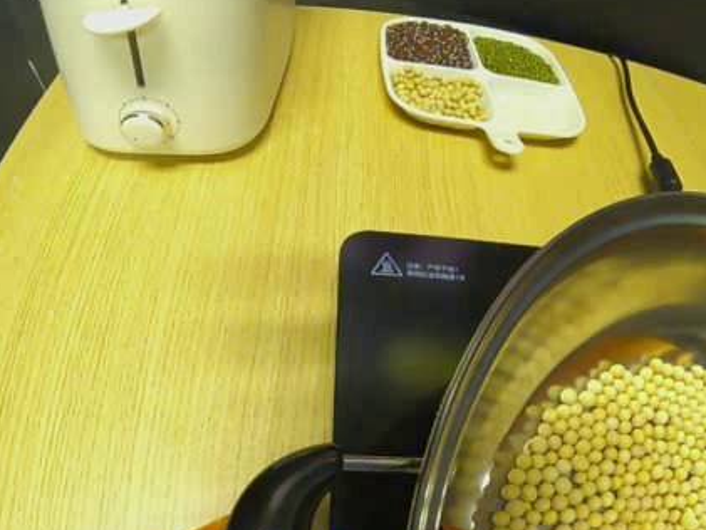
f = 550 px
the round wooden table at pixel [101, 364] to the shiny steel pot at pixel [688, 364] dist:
27.0 cm
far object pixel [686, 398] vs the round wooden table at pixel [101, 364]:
The round wooden table at pixel [101, 364]
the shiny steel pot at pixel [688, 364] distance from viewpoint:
20.2 cm
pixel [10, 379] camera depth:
21.5 cm
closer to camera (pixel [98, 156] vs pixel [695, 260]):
Pixel [695, 260]
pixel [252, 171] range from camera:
31.0 cm
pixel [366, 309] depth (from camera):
21.3 cm
